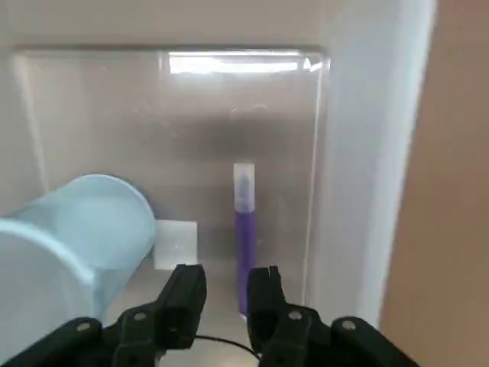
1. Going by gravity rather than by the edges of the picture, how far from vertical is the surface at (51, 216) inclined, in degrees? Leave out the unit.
7
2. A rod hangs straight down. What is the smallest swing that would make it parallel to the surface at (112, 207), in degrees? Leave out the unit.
1
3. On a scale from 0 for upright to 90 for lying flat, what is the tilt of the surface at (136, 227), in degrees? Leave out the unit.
1
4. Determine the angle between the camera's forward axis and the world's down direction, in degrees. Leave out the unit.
16
